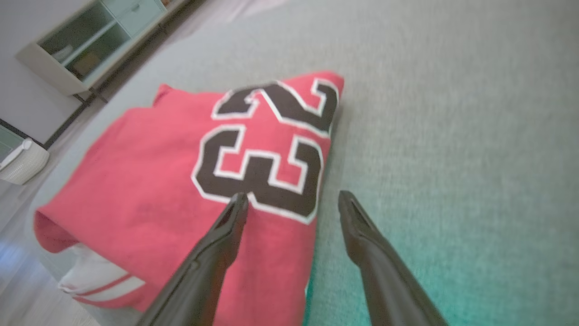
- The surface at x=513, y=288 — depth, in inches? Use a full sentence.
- From the viewpoint of this photo, the surface at x=513, y=288 is 3.2 in away.
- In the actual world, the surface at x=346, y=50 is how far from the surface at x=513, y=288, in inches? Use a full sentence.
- distance from the surface at x=346, y=50 to the surface at x=513, y=288 is roughly 7.2 in
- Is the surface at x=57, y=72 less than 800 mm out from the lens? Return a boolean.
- False
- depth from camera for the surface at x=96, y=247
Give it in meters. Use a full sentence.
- The surface at x=96, y=247 has a depth from the camera of 0.124 m.
